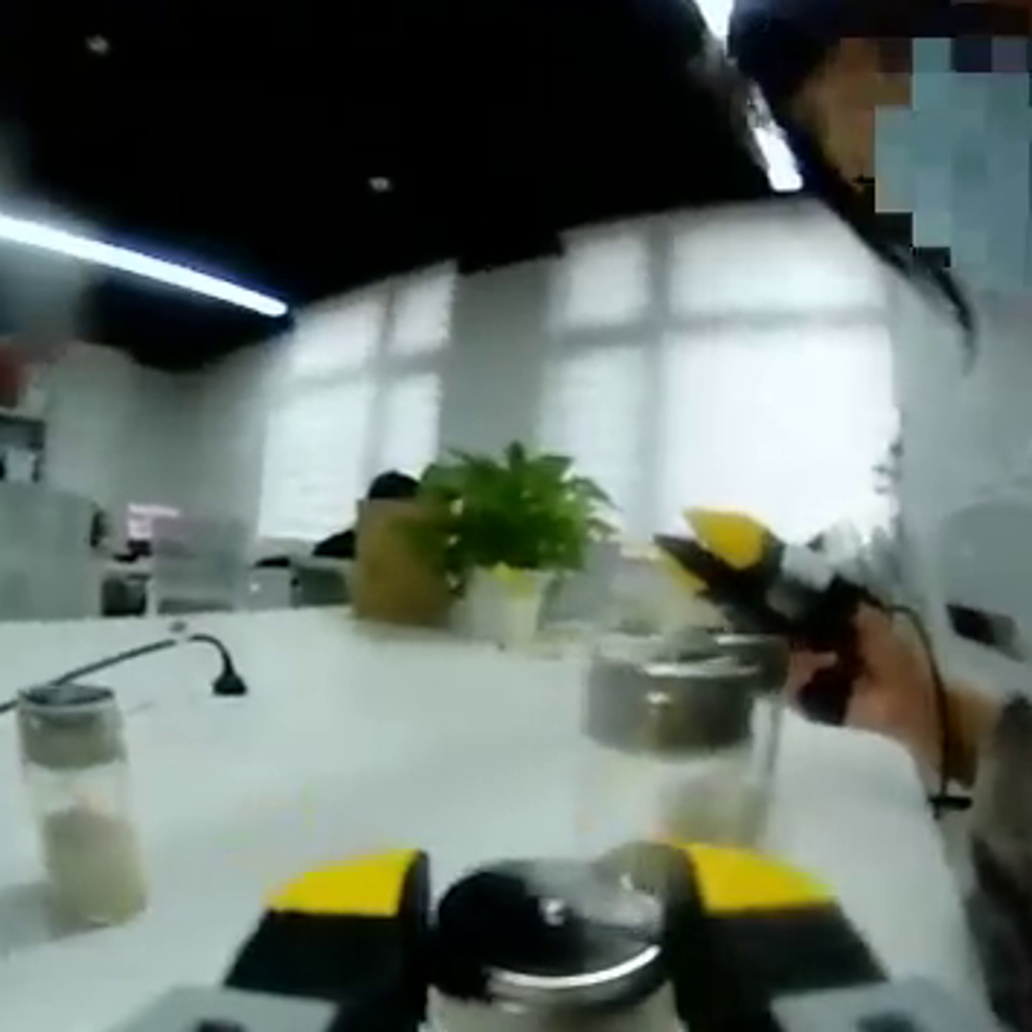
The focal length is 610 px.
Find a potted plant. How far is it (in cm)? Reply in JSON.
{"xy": [521, 518], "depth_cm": 109.2}
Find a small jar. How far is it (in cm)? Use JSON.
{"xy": [68, 722], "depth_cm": 16.1}
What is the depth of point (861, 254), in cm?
220.8
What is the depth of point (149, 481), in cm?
435.3
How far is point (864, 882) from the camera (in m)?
0.252
